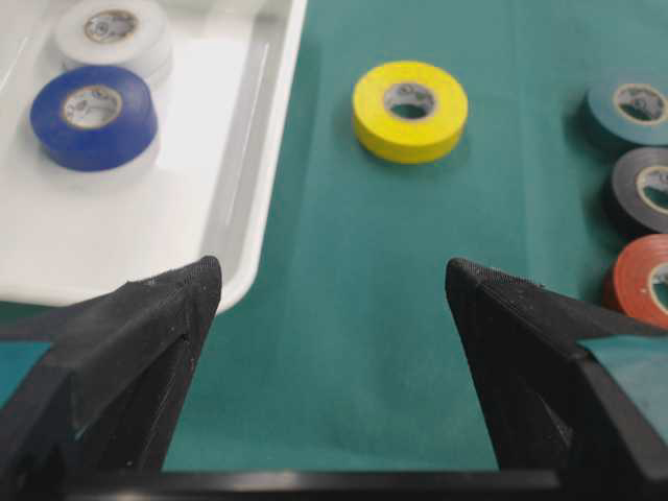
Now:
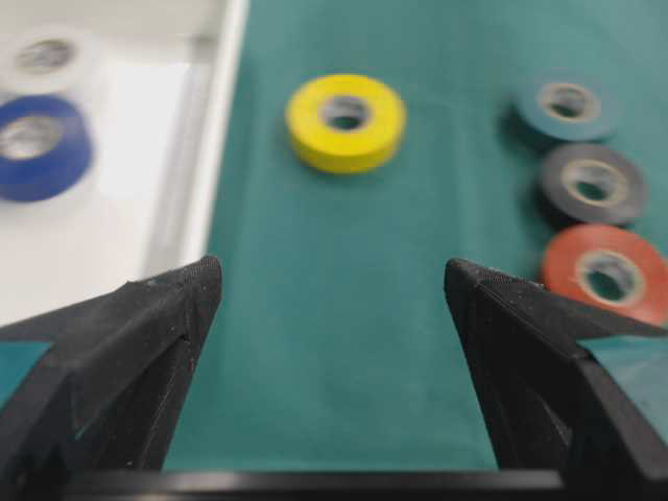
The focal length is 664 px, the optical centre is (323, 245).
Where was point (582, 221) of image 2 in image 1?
[655, 231]
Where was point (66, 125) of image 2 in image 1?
[126, 97]
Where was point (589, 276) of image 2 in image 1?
[659, 288]
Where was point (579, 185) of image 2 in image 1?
[651, 192]
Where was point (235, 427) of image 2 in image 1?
[284, 414]
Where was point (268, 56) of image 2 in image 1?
[333, 39]
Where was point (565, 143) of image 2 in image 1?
[637, 147]
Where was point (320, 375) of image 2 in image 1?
[372, 368]
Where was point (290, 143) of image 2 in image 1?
[352, 129]
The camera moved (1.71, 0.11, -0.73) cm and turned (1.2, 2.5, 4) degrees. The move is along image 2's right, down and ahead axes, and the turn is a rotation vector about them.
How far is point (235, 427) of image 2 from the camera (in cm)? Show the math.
Match in image 1: (284, 414)
Lens distortion: small
Without the rotation = (284, 414) rotated by (-1.2, -2.5, -4) degrees = (267, 433)
Parallax in x = 267 - 235 = 32 px
Pixels from centre = 267 - 323 = -56 px
Depth = (focal length * move right - pixels from centre * move ahead) / parallax = (664 * 1.71 - (-56) * (-0.73)) / 32 = (1135.44 - 40.88) / 32 = 1094.56 / 32 = 34.2 cm
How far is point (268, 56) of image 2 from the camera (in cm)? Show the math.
Match in image 1: (333, 39)
Lens distortion: small
Without the rotation = (333, 39) rotated by (-1.2, -2.5, -4) degrees = (290, 55)
Parallax in x = 290 - 268 = 22 px
Pixels from centre = 290 - 323 = -33 px
Depth = (focal length * move right - pixels from centre * move ahead) / parallax = (664 * 1.71 - (-33) * (-0.73)) / 22 = (1135.44 - 24.09) / 22 = 1111.35 / 22 = 50.5 cm
